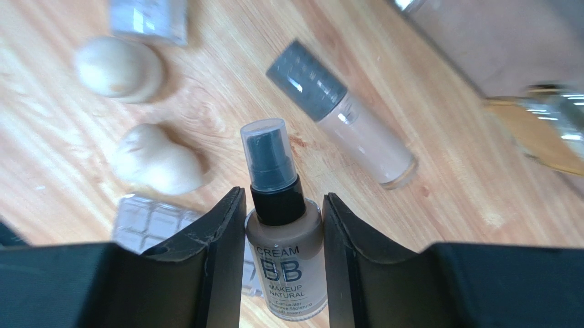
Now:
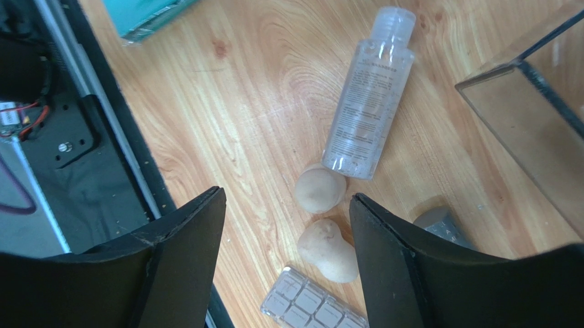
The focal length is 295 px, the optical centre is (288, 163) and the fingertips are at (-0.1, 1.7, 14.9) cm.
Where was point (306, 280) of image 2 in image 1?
[155, 202]
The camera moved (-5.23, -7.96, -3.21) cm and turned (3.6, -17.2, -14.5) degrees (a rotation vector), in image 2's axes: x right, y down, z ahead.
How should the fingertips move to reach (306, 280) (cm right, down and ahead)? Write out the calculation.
Same point in image 1: (155, 202)
Lens distortion: small
Without the rotation = (155, 202) rotated by (-3.6, 17.2, 14.5) degrees = (243, 195)
Disparity in y = 195 - 280 = -85 px
Pixels from centre = 195 - 163 = 32 px
Depth = (focal length * move down - pixels from centre * move ahead) / disparity = (295 * (-7.96) - 32 * (-3.21)) / (-85) = (-2348.2 - (-102.72)) / (-85) = -2245.48 / (-85) = 26.4 cm
Right of the camera = (x - centre x) * depth / focal length = (306 - 288) * 26.4 / 295 = 1.6 cm
Down from the camera = (y - centre y) * depth / focal length = (280 - 163) * 26.4 / 295 = 10.5 cm
From the fingertips = (right, down, depth) - fingertips = (1.6, 10.5, 26.4) - (-0.1, 1.7, 14.9) = (1.7, 8.8, 11.5) cm
Between the fingers? no
